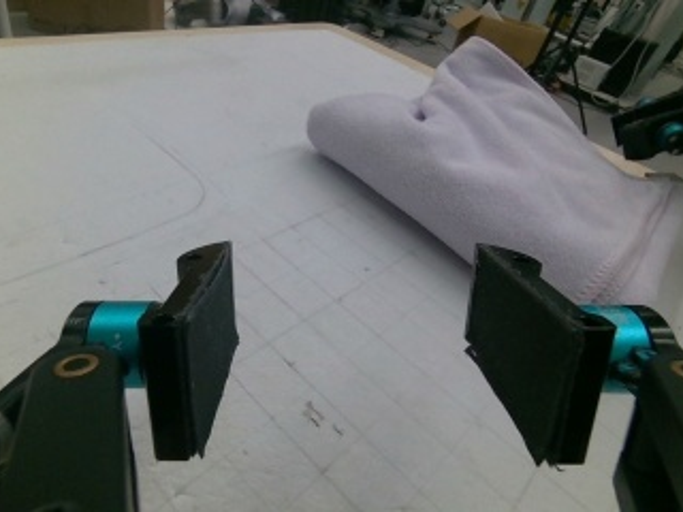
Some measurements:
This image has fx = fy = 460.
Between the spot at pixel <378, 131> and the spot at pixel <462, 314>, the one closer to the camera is the spot at pixel <462, 314>.
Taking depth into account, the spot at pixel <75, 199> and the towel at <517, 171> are 217 millimeters apart.
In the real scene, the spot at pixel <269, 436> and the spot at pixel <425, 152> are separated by 161 millimeters, point to point.
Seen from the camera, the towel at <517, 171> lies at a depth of 244 millimeters.
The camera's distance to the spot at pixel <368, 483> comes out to 141 millimeters.
